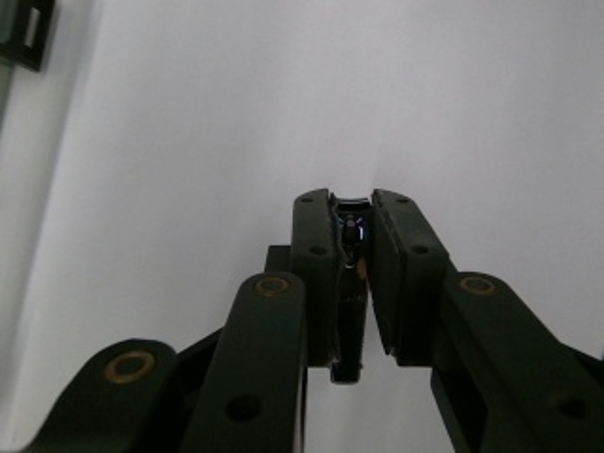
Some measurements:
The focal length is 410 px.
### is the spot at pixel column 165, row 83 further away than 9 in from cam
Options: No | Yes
No

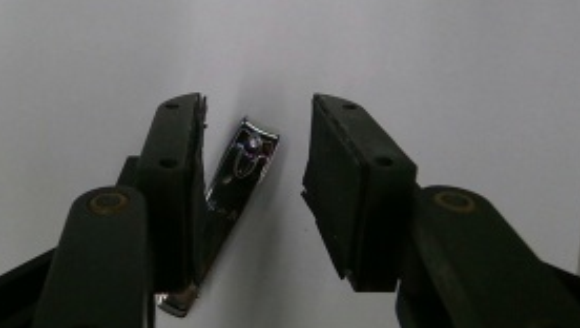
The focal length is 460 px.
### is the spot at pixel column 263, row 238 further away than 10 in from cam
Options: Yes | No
No

